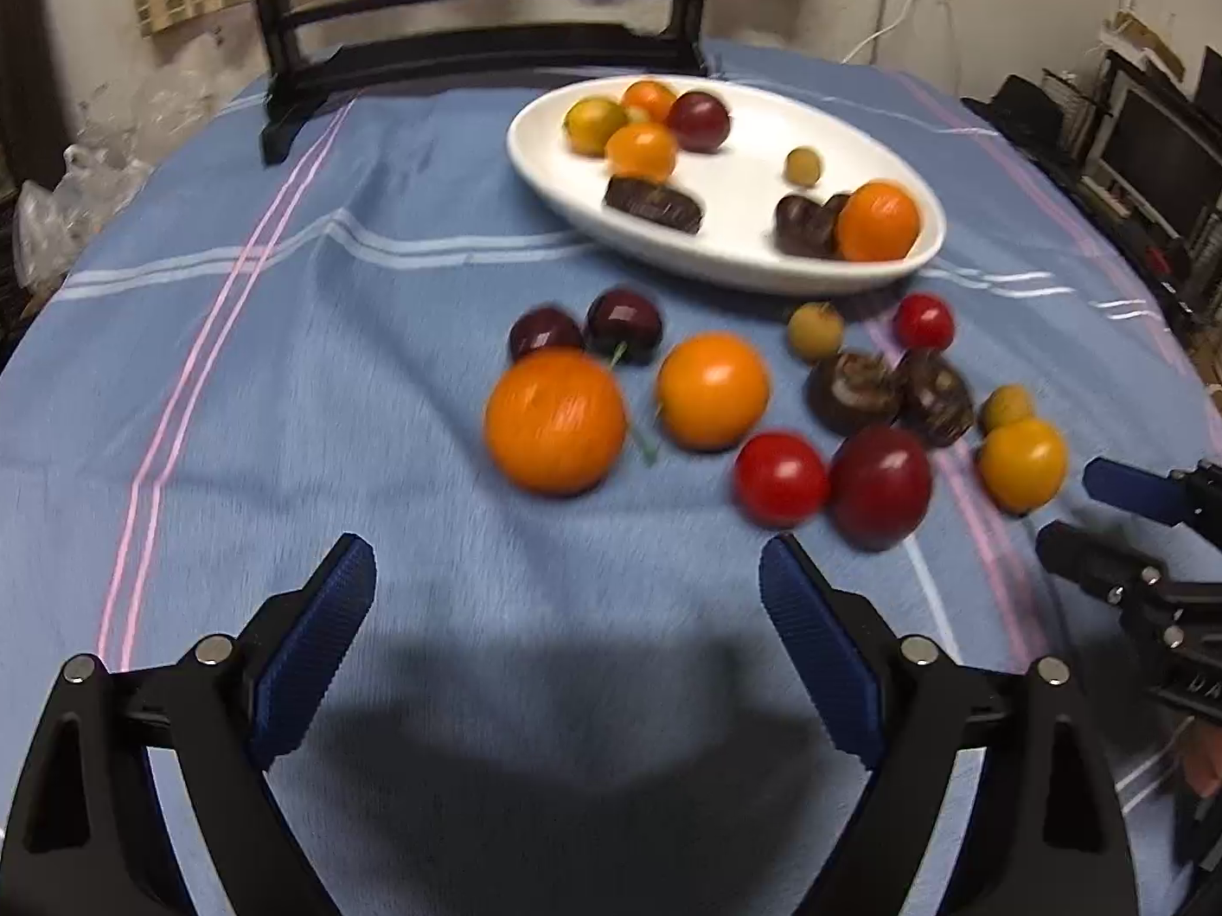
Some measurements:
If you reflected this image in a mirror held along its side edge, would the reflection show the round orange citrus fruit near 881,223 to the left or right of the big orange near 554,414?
left
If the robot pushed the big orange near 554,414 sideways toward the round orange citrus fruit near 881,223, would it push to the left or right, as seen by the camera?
right
